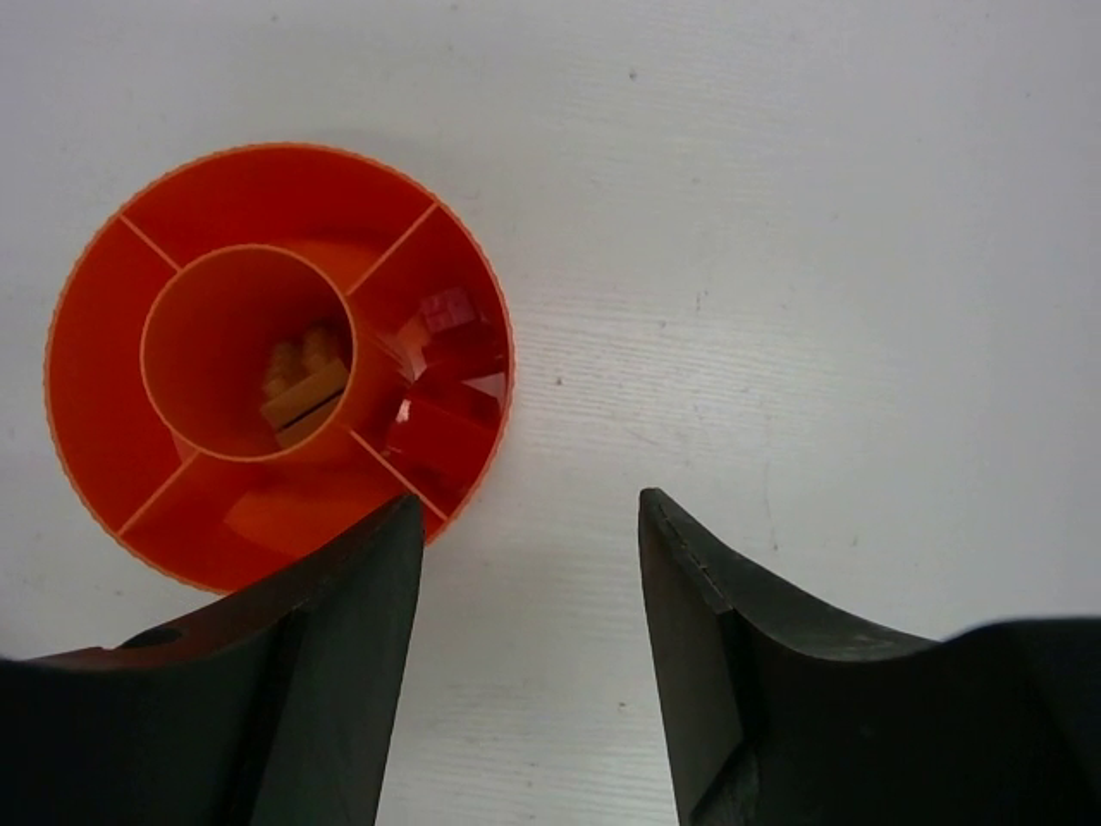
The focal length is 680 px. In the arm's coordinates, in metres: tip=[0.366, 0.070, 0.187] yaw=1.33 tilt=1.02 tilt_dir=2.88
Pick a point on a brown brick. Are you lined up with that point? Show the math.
Brown brick: pixel (305, 393)
Going straight down, the gripper lands at: (533, 511)
Offset right in the image: about -0.073 m
Offset up in the image: about 0.039 m
Image right, in the arm's axes = (cos(yaw), sin(yaw)) = (cos(1.33), sin(1.33)) = (0.238, 0.971)
Image up, in the arm's axes = (-sin(yaw), cos(yaw)) = (-0.971, 0.238)
Move = offset right * image right + offset up * image up = -0.073 * (0.238, 0.971) + 0.039 * (-0.971, 0.238) = (-0.055, -0.062) m
Target = tip + move = (0.366, 0.070) + (-0.055, -0.062) = (0.311, 0.008) m
Length of the move = sqrt((-0.055)^2 + (-0.062)^2) = 0.083 m
Lined up (within 0.02 m)? 0.083 >= 0.02, so no
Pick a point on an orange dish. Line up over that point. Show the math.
Orange dish: pixel (104, 293)
Going straight down, the gripper lands at: (533, 511)
Offset right in the image: about -0.140 m
Offset up in the image: about 0.073 m
Image right, in the arm's axes = (cos(yaw), sin(yaw)) = (cos(1.33), sin(1.33)) = (0.238, 0.971)
Image up, in the arm's axes = (-sin(yaw), cos(yaw)) = (-0.971, 0.238)
Move = offset right * image right + offset up * image up = -0.140 * (0.238, 0.971) + 0.073 * (-0.971, 0.238) = (-0.104, -0.119) m
Target = tip + move = (0.366, 0.070) + (-0.104, -0.119) = (0.262, -0.049) m
Length of the move = sqrt((-0.104)^2 + (-0.119)^2) = 0.158 m
Lined up before moving (within 0.02 m)? 0.158 >= 0.02, so no
